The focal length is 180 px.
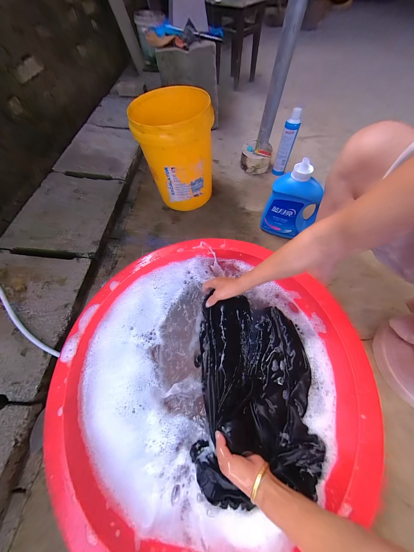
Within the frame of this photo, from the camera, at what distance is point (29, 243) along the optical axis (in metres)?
0.78

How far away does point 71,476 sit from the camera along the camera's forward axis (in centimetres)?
34.1

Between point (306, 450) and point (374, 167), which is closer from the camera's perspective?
point (374, 167)

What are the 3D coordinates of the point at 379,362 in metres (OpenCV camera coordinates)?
(0.515, 0.258, 0.541)

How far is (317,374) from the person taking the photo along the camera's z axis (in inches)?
17.67

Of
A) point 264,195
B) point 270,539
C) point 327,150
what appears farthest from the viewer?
point 327,150

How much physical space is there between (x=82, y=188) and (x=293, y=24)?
1.08 m

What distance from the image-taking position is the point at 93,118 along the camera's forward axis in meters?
1.31

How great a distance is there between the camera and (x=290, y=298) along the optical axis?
55.2cm

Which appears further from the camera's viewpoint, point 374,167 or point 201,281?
point 201,281

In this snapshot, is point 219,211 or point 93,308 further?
point 219,211

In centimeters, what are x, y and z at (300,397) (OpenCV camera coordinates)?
(21.7, 28.2, 41.8)

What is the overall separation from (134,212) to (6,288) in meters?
0.60

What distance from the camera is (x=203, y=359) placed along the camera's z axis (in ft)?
1.55

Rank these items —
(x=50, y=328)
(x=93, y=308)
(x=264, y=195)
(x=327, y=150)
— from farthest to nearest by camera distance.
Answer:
1. (x=327, y=150)
2. (x=264, y=195)
3. (x=50, y=328)
4. (x=93, y=308)

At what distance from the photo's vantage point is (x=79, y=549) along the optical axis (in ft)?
0.96

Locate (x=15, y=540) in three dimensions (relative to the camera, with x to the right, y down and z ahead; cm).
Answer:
(-46.1, 63.8, 43.5)

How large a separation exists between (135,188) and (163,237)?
43.1 centimetres

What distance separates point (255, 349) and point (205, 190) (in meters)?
0.73

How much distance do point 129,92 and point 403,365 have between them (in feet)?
8.02

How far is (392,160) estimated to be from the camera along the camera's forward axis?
317 millimetres

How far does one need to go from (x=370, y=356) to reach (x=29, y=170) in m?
1.69

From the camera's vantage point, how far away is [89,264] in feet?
2.43
